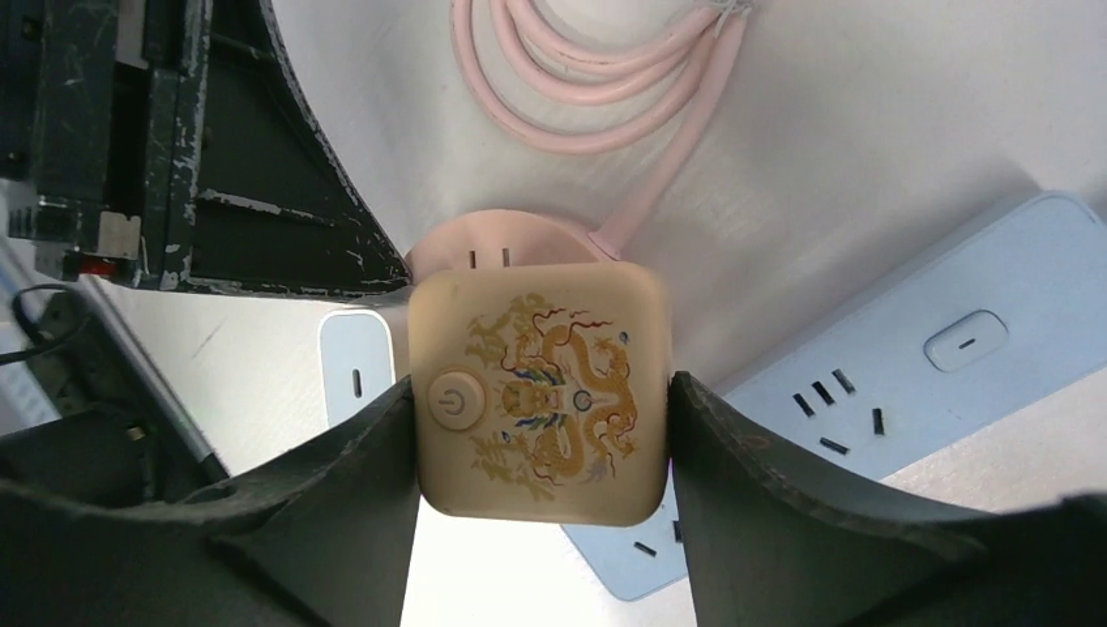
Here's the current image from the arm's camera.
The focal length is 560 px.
Operator: If the wrist rolled 180 degrees so the camera is upside down, would the beige cube plug show up to the left or right of the light blue power strip?
Robot: right
Operator: Suppose someone pokes the light blue power strip so it slides right in the picture; does it go toward the centre or away from the centre of the frame?
Robot: away from the centre
